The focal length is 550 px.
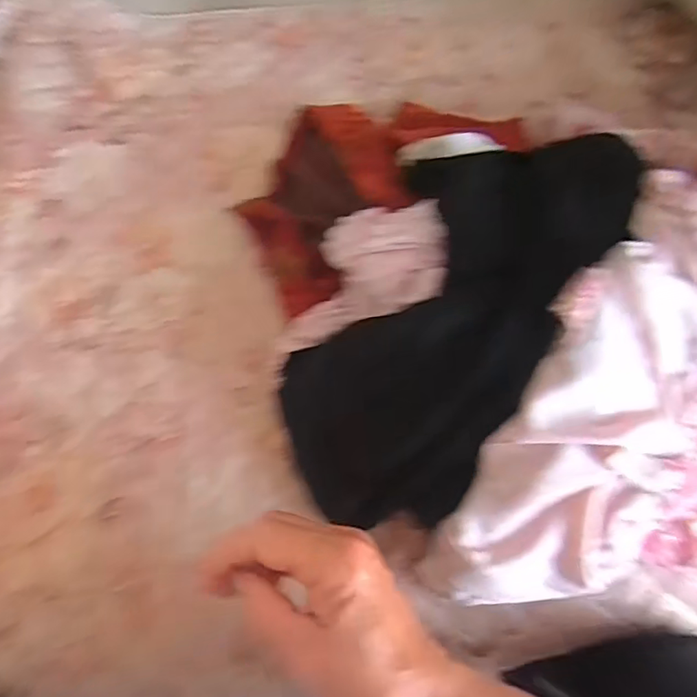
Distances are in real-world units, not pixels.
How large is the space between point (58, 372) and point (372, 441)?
26.3 cm

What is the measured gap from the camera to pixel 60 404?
425mm

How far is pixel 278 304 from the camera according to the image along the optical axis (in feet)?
1.458

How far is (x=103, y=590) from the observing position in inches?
14.37

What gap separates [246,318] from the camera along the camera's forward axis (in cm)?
44.6

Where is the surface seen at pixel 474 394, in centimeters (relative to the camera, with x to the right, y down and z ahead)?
(7.8, 2.8, 33.8)

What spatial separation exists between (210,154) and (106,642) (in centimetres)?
42.3

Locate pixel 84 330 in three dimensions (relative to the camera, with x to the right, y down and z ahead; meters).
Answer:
(-0.220, -0.015, 0.455)

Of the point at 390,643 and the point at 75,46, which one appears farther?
the point at 75,46

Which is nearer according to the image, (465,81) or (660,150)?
(660,150)

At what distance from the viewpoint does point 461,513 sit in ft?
1.092

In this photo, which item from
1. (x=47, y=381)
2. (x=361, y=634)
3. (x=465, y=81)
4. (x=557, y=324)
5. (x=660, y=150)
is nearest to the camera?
(x=361, y=634)

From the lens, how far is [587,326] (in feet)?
1.057

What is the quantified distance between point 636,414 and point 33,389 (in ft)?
1.431

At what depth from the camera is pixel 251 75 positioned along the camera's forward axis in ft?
1.934

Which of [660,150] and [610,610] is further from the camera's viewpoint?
[660,150]

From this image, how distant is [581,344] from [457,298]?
7.9cm

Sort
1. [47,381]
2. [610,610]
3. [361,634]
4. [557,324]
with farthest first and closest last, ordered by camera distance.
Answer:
[47,381] → [610,610] → [557,324] → [361,634]

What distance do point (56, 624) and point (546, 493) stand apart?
325mm

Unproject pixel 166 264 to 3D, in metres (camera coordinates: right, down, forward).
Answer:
(-0.159, -0.074, 0.479)

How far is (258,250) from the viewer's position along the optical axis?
0.468 metres

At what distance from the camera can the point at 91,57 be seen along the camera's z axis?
60.8 cm

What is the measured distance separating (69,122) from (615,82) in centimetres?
58.2
